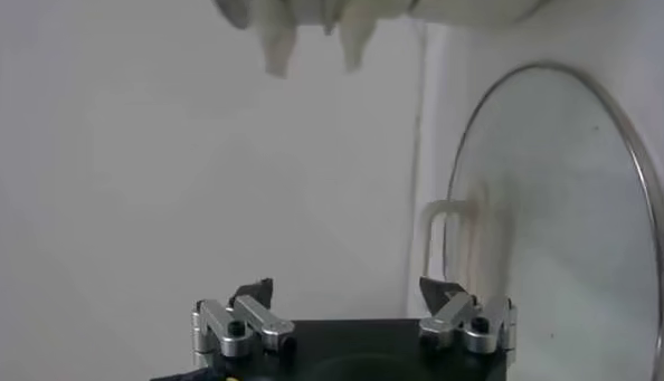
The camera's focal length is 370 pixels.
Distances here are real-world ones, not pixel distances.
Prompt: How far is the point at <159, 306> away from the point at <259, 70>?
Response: Roughly 18 inches

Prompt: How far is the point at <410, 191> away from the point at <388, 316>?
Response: Roughly 9 inches

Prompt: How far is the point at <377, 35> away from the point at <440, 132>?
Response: Roughly 8 inches

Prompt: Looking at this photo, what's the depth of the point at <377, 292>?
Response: Roughly 26 inches

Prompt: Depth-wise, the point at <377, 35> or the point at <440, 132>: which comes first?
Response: The point at <440, 132>

